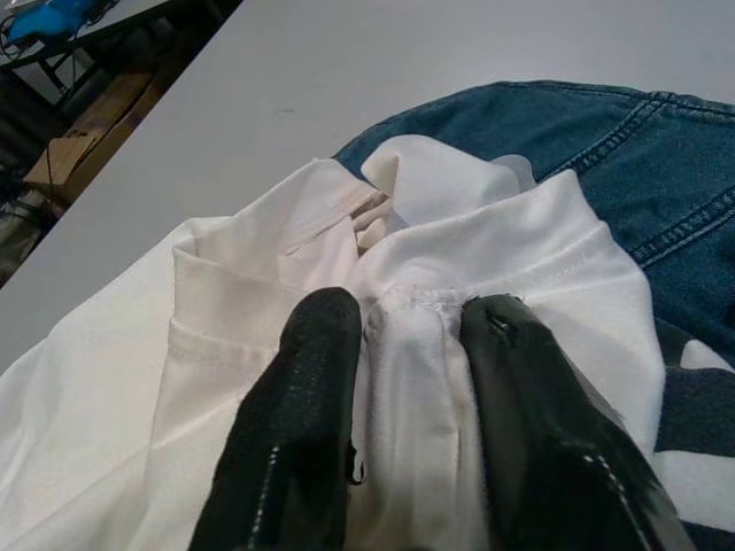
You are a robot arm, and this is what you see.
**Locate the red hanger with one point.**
I can't tell, because I don't see any red hanger.

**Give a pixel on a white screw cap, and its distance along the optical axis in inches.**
I can't see the white screw cap here.

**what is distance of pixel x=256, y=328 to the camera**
The camera is 4.8 inches from pixel x=256, y=328.

